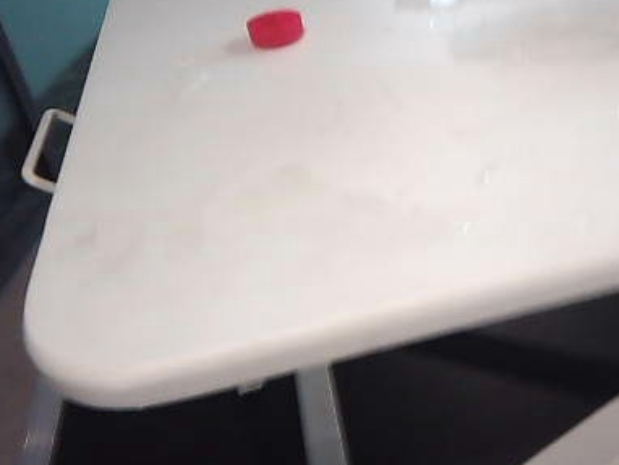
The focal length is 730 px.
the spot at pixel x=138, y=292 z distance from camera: 26.4 centimeters.
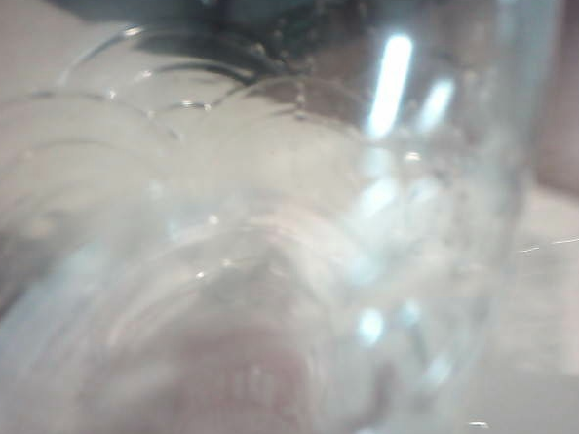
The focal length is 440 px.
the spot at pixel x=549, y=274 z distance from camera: 25.1 centimeters.
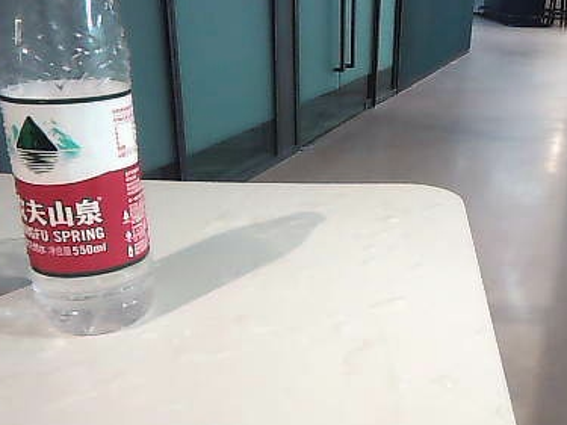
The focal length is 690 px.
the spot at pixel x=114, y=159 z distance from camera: 36.7 centimeters.
